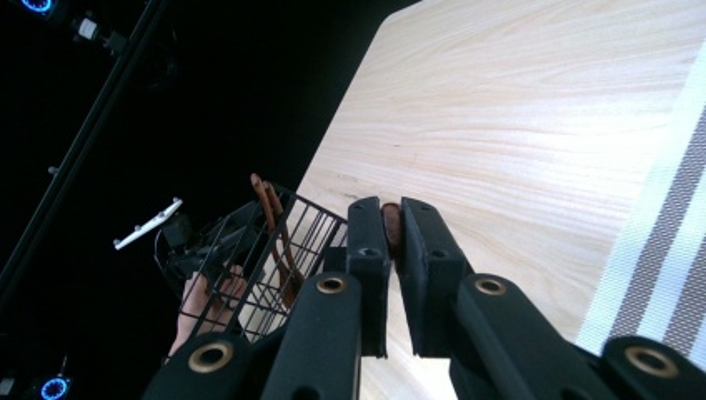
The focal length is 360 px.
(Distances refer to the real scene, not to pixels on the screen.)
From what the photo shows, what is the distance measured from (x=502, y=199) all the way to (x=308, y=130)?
95.8 centimetres

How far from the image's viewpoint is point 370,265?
0.252ft

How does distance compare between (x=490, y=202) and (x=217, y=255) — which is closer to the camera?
(x=490, y=202)

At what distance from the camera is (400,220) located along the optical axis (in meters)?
0.114

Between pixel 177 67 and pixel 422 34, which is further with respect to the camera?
pixel 177 67

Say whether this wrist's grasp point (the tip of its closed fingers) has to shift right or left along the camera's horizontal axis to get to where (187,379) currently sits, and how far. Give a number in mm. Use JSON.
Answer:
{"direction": "left", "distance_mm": 32}

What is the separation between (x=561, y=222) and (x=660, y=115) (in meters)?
0.093

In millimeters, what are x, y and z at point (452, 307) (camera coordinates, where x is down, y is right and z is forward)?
(22, 21, 75)

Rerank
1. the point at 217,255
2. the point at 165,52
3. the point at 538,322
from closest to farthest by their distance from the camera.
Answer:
the point at 538,322
the point at 217,255
the point at 165,52

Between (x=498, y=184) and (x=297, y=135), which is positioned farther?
(x=297, y=135)

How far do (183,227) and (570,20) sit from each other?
0.485 meters

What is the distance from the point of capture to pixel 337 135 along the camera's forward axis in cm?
61.9

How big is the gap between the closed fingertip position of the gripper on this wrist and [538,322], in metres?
0.059

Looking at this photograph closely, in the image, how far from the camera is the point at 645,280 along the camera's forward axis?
208 mm

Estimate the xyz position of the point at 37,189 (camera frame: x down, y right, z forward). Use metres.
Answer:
(-0.026, -0.778, 0.887)

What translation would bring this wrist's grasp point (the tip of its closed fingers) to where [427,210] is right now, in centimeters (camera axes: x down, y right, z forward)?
(-0.3, 1.2, -1.0)

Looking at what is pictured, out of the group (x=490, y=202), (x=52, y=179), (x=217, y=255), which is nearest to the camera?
(x=490, y=202)

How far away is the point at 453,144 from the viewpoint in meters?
0.383

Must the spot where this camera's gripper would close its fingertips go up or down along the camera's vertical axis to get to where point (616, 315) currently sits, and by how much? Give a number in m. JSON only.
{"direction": "down", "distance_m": 0.062}

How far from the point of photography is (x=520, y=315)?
61mm

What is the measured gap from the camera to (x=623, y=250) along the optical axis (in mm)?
223

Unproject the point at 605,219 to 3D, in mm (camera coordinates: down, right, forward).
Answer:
(13, 168, 239)

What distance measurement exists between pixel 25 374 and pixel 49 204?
501mm

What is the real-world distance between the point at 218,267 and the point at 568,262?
35.7 cm

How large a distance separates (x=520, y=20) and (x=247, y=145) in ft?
2.976

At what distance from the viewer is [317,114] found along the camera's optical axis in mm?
1196

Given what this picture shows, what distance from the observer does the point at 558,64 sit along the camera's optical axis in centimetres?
32.1
